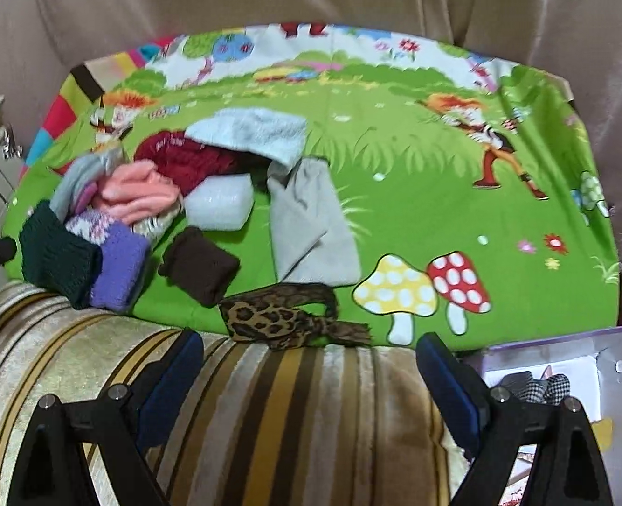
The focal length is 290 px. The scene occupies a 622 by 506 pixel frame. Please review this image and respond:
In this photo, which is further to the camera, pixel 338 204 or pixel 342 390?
pixel 338 204

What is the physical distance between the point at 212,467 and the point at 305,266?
0.481 ft

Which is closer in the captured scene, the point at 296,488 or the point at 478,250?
the point at 296,488

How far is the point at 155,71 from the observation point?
487mm

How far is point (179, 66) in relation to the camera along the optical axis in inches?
20.10

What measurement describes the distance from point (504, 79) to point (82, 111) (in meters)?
0.777

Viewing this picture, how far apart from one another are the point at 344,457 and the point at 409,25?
0.700m

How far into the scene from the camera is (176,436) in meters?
0.096

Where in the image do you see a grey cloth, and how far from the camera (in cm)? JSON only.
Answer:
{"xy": [310, 227], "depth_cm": 21.2}

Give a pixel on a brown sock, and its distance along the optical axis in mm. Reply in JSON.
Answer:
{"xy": [202, 266], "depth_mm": 196}

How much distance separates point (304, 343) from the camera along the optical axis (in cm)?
16.8

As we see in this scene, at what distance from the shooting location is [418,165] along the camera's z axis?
0.288 m

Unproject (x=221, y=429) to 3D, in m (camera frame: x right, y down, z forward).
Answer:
(-0.038, 0.076, 0.103)

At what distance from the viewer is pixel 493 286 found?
204 mm

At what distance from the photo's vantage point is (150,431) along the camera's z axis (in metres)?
0.062

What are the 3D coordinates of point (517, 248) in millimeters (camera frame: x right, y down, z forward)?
(198, -4, 223)

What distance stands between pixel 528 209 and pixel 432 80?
1.099 feet

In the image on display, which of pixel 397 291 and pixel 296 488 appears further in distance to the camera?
pixel 397 291

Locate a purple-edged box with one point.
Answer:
(608,382)

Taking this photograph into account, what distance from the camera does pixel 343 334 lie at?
0.178 metres

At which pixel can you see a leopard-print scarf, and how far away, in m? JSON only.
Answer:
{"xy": [273, 317], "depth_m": 0.164}
